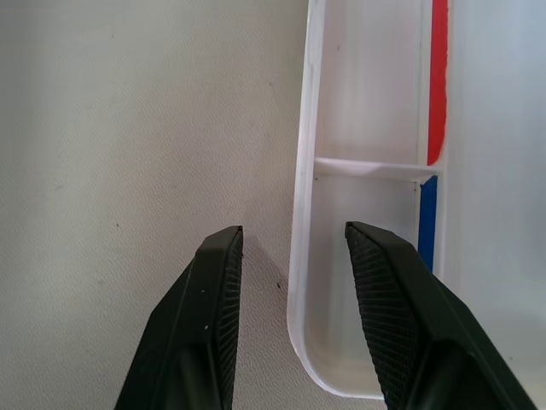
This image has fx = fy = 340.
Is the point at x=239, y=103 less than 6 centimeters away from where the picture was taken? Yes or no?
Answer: No
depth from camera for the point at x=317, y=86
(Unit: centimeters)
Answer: Somewhere near 10.3 centimeters.
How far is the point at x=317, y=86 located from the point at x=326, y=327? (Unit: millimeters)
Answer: I get 73 millimeters.
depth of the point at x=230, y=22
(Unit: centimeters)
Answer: The depth is 12.2 centimeters.
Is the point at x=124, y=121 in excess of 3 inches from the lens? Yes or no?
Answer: Yes
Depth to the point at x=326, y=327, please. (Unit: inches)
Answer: 4.0 inches or so.
